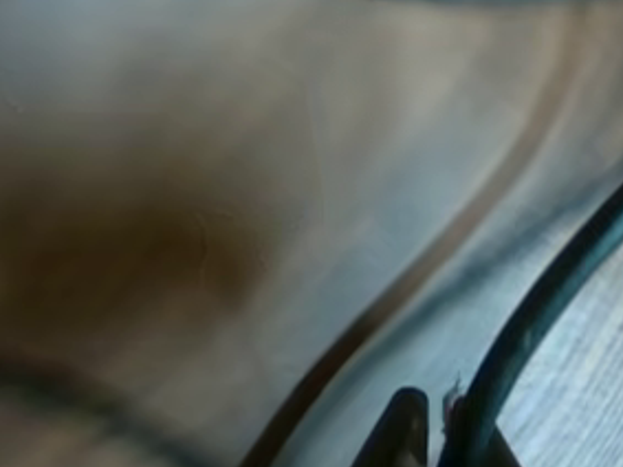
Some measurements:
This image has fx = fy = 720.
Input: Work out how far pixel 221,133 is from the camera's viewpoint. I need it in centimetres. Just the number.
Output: 12.2
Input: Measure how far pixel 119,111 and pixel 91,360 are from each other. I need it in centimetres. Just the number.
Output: 4.1
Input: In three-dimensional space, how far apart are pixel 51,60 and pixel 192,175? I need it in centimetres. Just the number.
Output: 2.7
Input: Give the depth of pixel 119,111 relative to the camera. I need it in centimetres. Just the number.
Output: 11.9
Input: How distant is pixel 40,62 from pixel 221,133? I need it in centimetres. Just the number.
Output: 2.8
